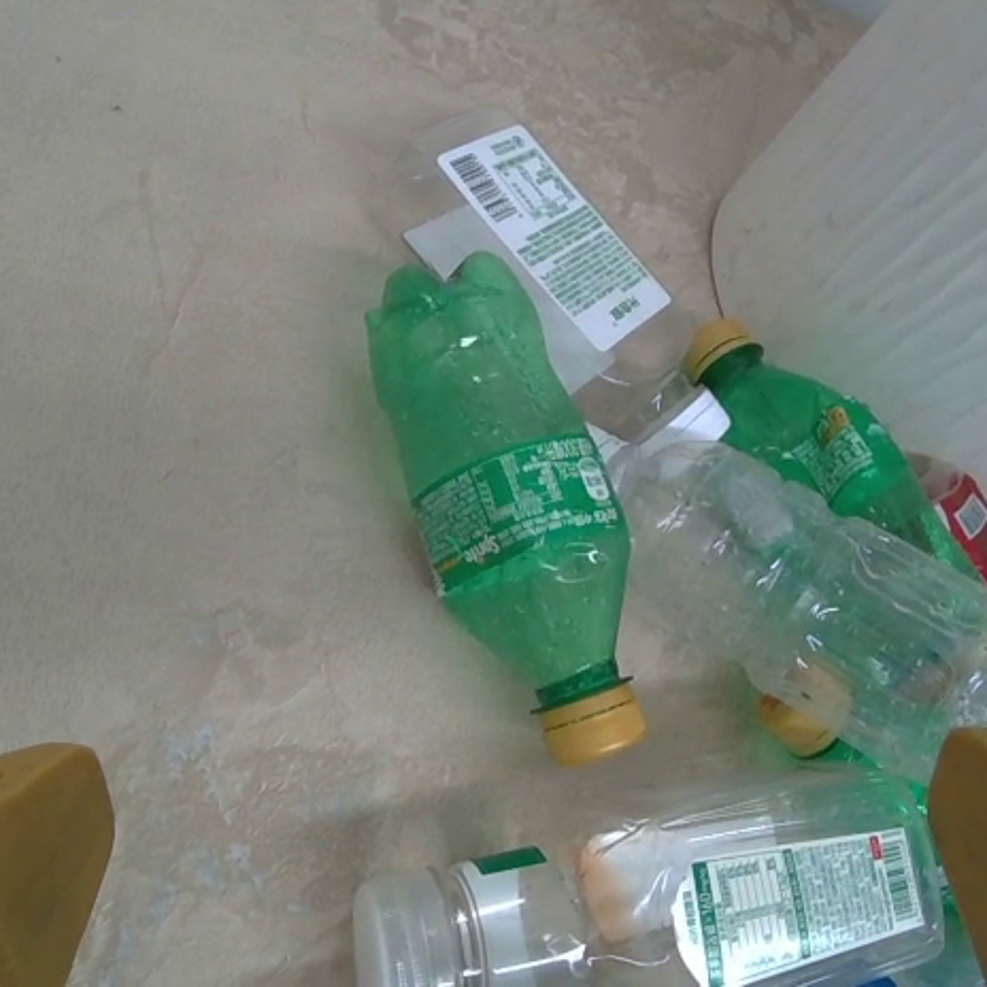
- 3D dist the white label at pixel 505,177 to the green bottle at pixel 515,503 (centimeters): 14
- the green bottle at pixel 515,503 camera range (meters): 0.23
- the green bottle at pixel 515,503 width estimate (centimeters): 6
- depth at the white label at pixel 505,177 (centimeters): 31
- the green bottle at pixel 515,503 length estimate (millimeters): 150
